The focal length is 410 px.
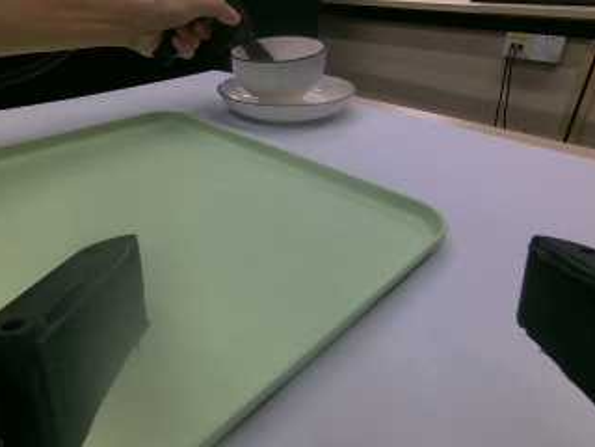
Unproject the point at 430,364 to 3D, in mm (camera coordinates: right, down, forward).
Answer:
(65, 68, 196)

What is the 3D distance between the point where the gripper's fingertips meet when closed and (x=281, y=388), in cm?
10.1

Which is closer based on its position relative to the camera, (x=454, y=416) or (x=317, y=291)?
(x=454, y=416)

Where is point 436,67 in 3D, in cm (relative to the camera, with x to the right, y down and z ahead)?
(46.6, -52.3, 135.8)

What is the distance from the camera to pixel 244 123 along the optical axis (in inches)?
19.20

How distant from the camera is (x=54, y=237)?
0.281 m

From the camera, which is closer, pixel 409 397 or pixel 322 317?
pixel 409 397

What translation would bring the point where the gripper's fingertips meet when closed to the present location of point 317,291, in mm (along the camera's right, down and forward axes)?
(3, 33, 124)

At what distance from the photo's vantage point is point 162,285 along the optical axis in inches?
9.45

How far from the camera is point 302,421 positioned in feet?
0.563

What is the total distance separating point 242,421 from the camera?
17.1 cm

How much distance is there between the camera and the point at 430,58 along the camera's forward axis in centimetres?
134.9

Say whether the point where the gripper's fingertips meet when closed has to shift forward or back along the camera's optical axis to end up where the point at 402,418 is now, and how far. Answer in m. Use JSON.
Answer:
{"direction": "forward", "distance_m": 0.060}

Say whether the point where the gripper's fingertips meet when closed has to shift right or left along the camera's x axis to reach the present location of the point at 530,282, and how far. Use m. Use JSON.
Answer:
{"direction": "right", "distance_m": 0.043}

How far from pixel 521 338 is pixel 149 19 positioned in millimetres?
441

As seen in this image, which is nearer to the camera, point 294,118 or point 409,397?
point 409,397

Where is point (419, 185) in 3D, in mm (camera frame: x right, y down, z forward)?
(106, -33, 353)

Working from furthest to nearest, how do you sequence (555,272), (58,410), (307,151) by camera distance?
(307,151) → (555,272) → (58,410)

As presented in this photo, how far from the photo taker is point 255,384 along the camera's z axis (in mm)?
185

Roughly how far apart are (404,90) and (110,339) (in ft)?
5.112

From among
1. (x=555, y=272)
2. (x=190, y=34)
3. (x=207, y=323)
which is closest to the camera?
(x=555, y=272)

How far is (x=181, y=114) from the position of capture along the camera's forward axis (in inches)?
18.74

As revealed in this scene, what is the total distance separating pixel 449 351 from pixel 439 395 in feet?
0.091

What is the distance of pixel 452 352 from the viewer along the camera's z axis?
20.1 cm

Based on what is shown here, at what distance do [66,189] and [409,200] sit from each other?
0.284m

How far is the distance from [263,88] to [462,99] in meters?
1.105

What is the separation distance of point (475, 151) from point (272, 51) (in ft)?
0.969
